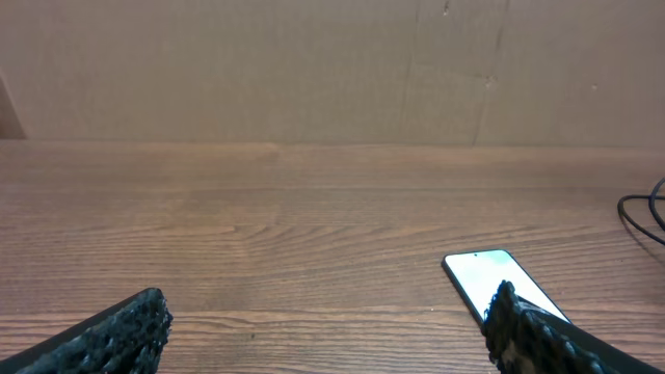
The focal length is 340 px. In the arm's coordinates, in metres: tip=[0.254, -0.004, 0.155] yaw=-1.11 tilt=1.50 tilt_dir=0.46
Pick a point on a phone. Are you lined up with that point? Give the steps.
Phone: at (476, 269)
Going straight down, the gripper lands: below the picture
Gap right in the picture ≈ 0.152 m
Gap up in the picture ≈ 0.187 m
Picture right, in the arm's axes = (cos(yaw), sin(yaw)) = (cos(-1.11), sin(-1.11)) = (0.445, -0.896)
Picture up, in the arm's axes = (-sin(yaw), cos(yaw)) = (0.896, 0.445)
Move = gap right × picture right + gap up × picture up = 0.152 × (0.445, -0.896) + 0.187 × (0.896, 0.445) = (0.235, -0.053) m
Target = tip + move = (0.254, -0.004) + (0.235, -0.053) = (0.489, -0.057) m
Distance to move = √(0.235² + (-0.053)²) = 0.241 m
Lined up (within 0.02 m)? 0.241 ≥ 0.02, so no
